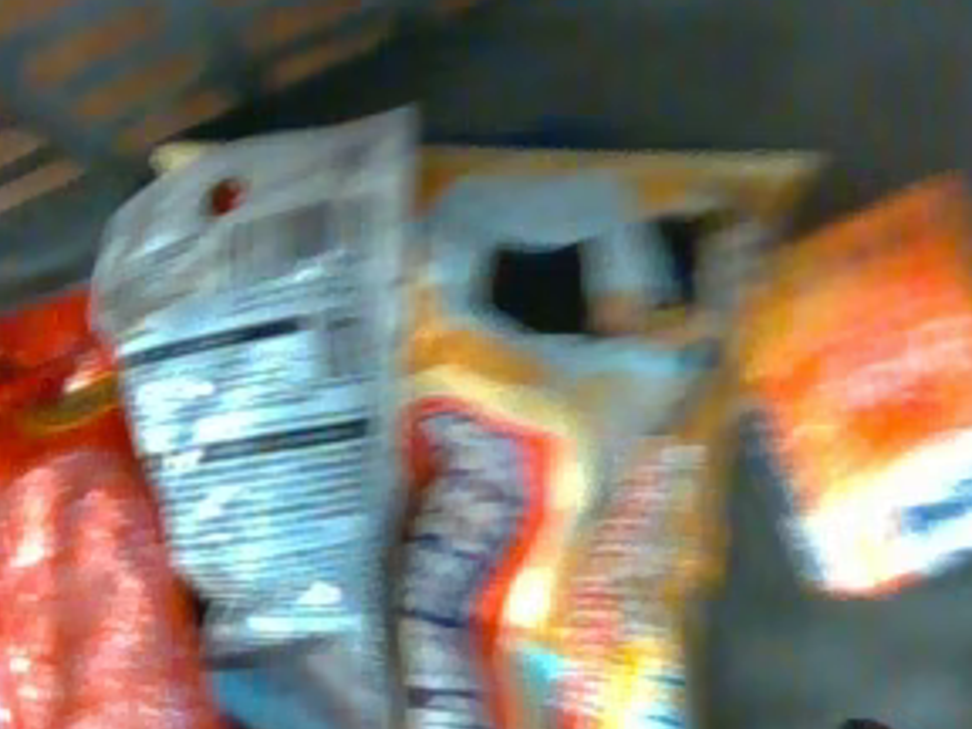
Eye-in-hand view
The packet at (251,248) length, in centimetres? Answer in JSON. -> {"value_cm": 11.5}
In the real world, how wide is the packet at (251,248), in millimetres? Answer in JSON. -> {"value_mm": 49}
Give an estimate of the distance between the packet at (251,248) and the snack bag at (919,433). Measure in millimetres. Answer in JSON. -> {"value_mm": 141}
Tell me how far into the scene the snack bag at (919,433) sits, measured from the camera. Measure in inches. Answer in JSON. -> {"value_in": 8.8}
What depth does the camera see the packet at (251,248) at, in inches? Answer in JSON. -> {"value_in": 8.4}
